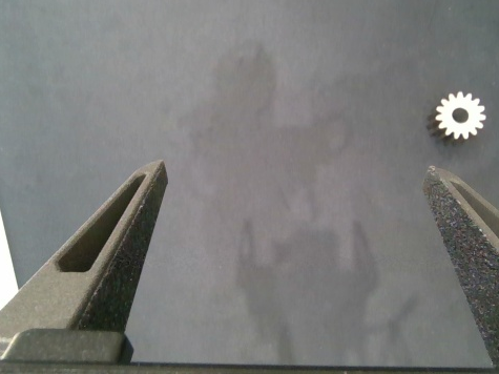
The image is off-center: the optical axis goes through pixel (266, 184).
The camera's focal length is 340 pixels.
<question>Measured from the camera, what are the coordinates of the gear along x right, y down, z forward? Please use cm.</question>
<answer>[17.3, -7.1, 30.1]</answer>
